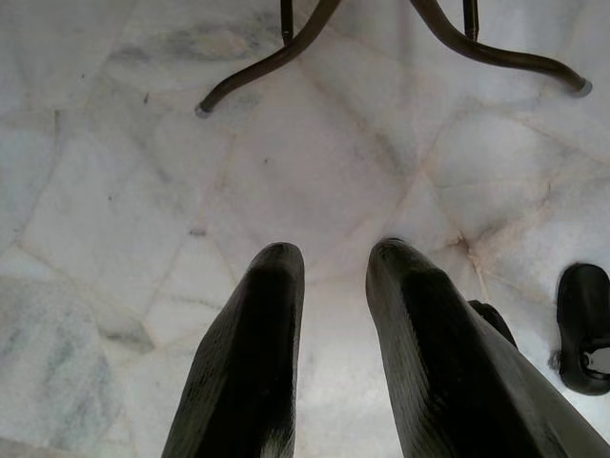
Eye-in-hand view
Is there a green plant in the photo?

No, there isn't.

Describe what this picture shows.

Two dark gripper fingers reach over a pale, veined stone floor, with curved dark metal legs at the top and a black shoe-like object at the right edge.

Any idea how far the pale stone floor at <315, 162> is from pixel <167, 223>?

It's about 0.308 metres.

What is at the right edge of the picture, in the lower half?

A black, shoe-like object

